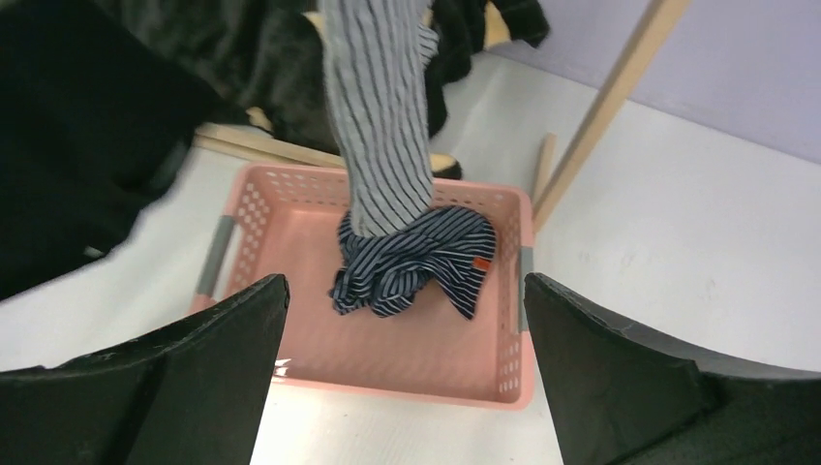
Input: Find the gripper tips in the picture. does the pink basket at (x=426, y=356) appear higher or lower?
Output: Lower
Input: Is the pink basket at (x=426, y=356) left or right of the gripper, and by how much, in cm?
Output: Right: 2.0 centimeters
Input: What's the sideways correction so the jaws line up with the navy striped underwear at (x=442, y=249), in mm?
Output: Right: 37 millimeters
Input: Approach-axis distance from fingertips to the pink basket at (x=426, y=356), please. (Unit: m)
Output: 0.091 meters
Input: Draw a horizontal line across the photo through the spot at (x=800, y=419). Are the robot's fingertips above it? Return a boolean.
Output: True
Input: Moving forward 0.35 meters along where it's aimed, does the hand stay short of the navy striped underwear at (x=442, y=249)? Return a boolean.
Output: False
